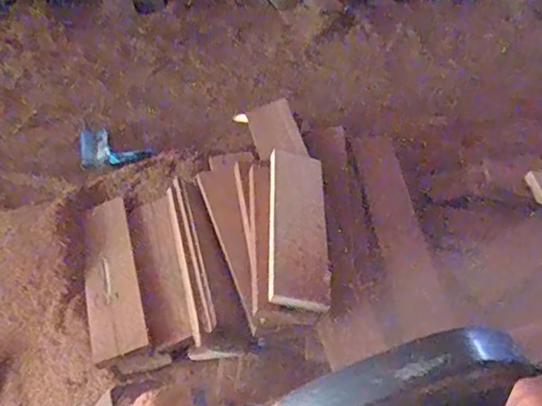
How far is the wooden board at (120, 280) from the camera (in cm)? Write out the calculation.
Opposite edges: (99, 204), (121, 355)
Physical size ~ 33.8 cm
Size in pixels = sqrt((121 - 99)**2 + (355 - 204)**2) = 153 px
Focal length ~ 560 px
Distance from the camera = focal length * physical size / size in pixels = 560 * 33.8 / 153 = 123.7 cm
